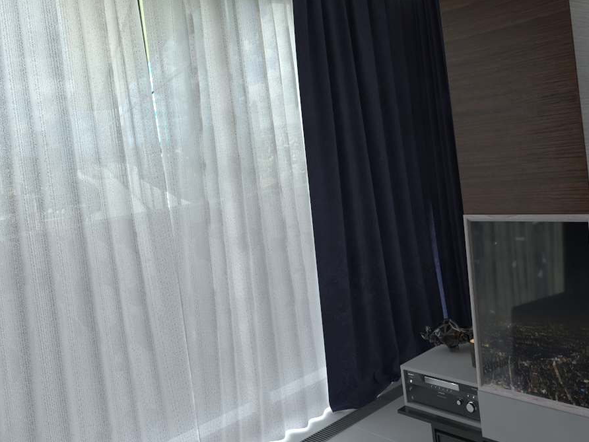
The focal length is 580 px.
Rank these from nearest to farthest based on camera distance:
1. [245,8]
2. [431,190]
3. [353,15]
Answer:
1. [245,8]
2. [353,15]
3. [431,190]

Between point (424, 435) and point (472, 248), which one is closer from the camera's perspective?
point (472, 248)

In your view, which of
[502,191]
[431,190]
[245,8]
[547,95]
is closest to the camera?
[547,95]

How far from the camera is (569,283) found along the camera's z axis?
6.80ft

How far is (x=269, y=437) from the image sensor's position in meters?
3.25

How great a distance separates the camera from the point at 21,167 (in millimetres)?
2388

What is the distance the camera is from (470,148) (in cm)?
228

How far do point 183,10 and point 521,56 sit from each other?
161 centimetres

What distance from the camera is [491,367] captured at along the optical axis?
2.35 metres

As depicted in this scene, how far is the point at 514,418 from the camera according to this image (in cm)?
230

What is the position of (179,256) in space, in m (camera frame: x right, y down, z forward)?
(-0.56, 0.17, 2.84)

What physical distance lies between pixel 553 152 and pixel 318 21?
1.81m

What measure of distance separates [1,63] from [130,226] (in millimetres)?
860

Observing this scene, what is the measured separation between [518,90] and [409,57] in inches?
81.3

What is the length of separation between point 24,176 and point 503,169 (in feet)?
6.28

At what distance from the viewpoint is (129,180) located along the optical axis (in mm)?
2630

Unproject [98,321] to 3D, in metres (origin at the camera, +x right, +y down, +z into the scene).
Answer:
(-0.85, 0.43, 2.57)

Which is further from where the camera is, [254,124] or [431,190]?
[431,190]

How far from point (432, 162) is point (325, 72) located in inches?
45.6

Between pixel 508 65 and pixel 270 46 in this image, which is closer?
pixel 508 65

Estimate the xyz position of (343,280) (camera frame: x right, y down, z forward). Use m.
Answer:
(0.29, 0.35, 3.53)

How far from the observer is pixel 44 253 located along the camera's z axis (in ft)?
7.95

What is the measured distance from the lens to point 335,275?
3520 mm
